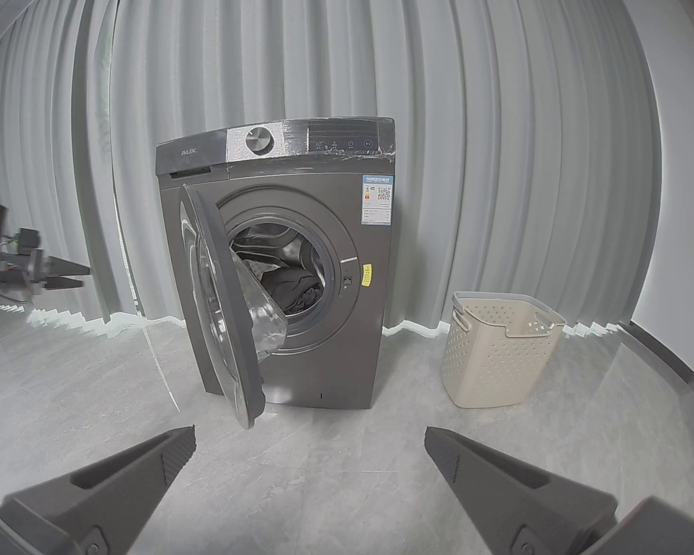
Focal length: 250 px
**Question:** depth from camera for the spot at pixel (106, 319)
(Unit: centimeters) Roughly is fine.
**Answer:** 102 cm

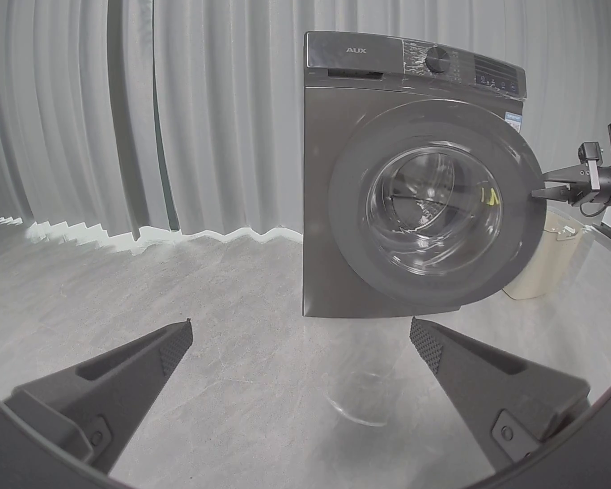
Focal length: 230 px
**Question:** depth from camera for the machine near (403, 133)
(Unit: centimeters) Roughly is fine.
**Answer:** 47 cm

